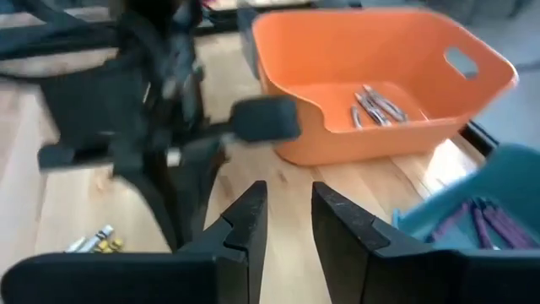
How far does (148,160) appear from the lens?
183 mm

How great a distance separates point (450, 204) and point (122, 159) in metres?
0.325

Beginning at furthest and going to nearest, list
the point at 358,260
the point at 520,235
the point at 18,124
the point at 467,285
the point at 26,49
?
the point at 26,49 → the point at 18,124 → the point at 520,235 → the point at 358,260 → the point at 467,285

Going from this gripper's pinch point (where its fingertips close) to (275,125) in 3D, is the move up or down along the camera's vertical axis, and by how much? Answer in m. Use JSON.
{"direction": "up", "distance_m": 0.033}

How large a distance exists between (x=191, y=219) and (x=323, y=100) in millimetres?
298

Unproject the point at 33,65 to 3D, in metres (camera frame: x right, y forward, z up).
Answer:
(-0.393, 0.453, 0.142)

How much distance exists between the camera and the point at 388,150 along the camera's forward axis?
0.335 metres

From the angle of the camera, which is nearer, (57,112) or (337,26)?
(57,112)

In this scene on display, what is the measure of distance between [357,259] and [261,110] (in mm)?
112

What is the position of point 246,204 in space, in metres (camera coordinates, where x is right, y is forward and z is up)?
(-0.006, 0.082, -0.016)

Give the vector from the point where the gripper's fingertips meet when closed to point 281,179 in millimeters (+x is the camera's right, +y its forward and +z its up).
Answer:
(5, 218, -16)

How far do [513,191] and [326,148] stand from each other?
0.206m

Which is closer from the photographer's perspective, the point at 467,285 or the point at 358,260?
the point at 467,285

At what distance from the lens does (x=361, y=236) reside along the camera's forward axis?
65 millimetres

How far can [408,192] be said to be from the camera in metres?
0.325

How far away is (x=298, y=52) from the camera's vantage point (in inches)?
15.66

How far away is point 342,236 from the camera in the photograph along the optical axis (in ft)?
0.245

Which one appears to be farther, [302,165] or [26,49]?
[26,49]

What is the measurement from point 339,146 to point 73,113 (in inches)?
9.62

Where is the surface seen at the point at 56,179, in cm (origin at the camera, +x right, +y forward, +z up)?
(-24.1, 31.0, -3.3)

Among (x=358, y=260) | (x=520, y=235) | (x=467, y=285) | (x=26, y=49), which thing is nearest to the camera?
(x=467, y=285)

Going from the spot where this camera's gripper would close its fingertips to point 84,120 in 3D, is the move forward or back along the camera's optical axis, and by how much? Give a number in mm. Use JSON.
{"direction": "forward", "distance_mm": 20}

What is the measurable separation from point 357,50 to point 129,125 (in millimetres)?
375

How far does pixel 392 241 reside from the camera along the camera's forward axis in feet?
0.206

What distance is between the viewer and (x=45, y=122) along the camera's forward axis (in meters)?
0.366

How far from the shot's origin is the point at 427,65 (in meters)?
0.405

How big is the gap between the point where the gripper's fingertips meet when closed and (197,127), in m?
0.106
